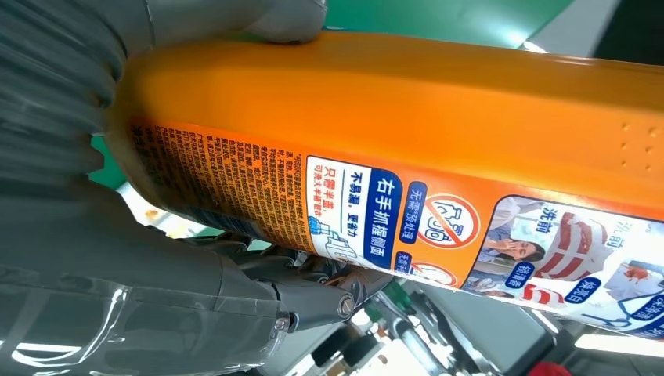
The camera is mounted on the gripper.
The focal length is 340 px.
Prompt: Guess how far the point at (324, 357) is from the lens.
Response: 205.1 cm

